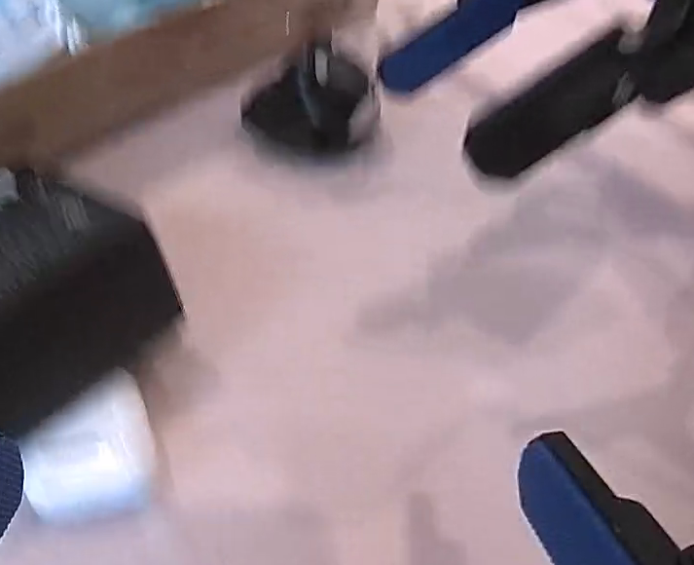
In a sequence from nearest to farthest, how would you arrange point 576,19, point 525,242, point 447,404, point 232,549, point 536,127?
point 536,127 → point 232,549 → point 447,404 → point 525,242 → point 576,19

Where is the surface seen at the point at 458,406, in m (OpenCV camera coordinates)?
(0.040, 0.044, 0.206)

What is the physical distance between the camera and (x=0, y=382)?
0.484 feet

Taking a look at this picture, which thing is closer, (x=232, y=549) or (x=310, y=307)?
(x=232, y=549)

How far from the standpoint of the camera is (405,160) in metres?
0.30

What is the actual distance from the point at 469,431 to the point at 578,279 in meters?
0.09

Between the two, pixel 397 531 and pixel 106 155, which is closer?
pixel 397 531

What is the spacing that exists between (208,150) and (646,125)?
0.27 meters

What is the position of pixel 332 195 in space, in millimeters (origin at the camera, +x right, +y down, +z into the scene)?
(-7, -41, 279)

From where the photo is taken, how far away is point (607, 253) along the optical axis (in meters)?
0.26

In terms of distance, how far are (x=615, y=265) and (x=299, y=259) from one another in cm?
14.5

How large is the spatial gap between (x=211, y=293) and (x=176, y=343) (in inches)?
1.07

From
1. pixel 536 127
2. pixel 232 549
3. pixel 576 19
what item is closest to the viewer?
pixel 536 127

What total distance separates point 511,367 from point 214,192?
0.517 feet

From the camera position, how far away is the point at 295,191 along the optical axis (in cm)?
28.0

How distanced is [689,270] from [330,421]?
18.9 cm

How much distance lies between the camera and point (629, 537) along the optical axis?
7.7 centimetres

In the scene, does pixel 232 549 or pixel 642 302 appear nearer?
pixel 232 549

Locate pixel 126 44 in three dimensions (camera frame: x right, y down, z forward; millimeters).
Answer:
(-95, -104, 232)

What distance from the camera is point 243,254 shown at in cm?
25.0

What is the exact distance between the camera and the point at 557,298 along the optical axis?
0.24 meters

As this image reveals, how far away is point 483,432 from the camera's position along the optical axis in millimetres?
199

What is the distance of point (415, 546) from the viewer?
0.17m
